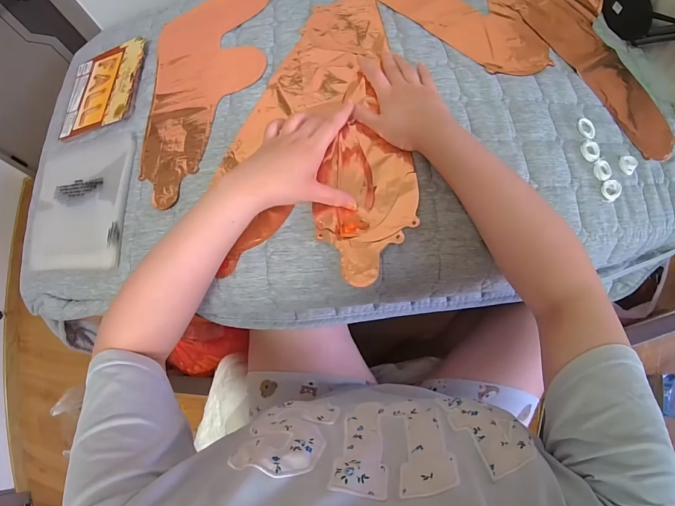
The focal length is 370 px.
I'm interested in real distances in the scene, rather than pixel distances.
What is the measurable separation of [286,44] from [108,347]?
48.6 cm

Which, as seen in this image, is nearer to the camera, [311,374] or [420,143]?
[420,143]

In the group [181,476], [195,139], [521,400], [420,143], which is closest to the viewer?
[181,476]

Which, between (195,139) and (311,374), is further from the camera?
(311,374)

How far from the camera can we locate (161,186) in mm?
462

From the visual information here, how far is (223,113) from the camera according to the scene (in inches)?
18.91

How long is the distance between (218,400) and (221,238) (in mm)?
454

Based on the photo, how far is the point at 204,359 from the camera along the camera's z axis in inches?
28.26

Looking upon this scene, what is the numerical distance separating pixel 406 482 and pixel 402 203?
0.957 feet

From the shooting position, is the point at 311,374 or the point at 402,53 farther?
the point at 311,374

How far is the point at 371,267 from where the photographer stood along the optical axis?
40.4 centimetres

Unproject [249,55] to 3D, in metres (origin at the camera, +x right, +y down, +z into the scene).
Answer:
(-0.130, -0.304, 0.500)

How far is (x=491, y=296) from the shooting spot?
59.3cm

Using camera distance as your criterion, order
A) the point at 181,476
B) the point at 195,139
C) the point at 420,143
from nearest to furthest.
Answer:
the point at 181,476 → the point at 420,143 → the point at 195,139

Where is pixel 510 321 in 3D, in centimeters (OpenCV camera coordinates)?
(34.0, 13.5, 65.7)

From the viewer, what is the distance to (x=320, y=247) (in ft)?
1.39

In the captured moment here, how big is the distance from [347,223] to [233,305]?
17.6 cm

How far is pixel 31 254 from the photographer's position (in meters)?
0.46

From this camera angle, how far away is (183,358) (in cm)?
69.6

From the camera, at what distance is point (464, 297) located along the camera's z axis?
0.60 m

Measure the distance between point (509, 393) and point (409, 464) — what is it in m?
0.36

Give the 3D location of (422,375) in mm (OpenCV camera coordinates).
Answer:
(161, 226, 647)

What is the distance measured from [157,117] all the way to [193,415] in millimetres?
604
